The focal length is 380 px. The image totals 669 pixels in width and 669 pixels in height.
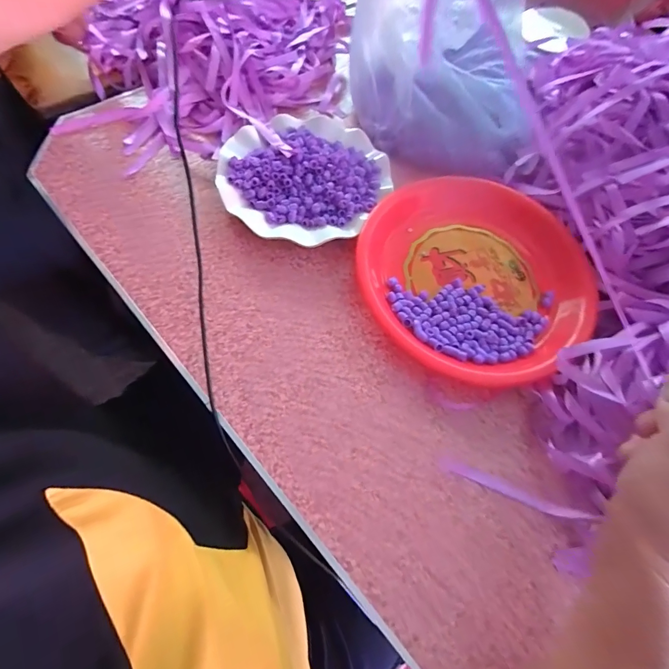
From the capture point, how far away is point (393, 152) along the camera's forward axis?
0.461m

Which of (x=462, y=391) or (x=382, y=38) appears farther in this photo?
(x=382, y=38)

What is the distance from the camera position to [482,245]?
0.407 metres

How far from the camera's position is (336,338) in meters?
0.355

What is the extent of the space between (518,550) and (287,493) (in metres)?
0.179

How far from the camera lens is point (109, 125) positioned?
1.478 ft

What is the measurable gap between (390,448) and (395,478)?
2.3 centimetres

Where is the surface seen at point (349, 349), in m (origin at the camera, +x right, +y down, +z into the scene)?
(0.014, 0.014, 0.352)

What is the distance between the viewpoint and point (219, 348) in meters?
0.342

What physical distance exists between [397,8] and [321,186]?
0.196m

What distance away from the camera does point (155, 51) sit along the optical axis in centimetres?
48.3

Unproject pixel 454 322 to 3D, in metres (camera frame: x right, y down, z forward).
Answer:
(0.113, -0.012, 0.362)

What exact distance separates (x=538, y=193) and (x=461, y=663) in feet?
1.419

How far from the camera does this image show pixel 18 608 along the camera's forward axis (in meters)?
0.159

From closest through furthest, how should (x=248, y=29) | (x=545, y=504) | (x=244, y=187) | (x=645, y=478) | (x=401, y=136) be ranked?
1. (x=645, y=478)
2. (x=545, y=504)
3. (x=244, y=187)
4. (x=401, y=136)
5. (x=248, y=29)

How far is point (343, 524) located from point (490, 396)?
16.7cm

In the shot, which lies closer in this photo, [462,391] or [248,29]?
[462,391]

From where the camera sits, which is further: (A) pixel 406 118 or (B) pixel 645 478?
(A) pixel 406 118

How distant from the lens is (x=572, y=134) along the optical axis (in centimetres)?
41.9

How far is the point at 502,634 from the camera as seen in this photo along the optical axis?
0.862ft

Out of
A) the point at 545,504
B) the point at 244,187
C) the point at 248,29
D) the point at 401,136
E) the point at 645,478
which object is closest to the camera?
the point at 645,478

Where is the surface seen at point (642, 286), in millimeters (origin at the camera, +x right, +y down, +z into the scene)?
(283, -44, 353)

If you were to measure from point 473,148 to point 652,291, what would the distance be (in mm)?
240
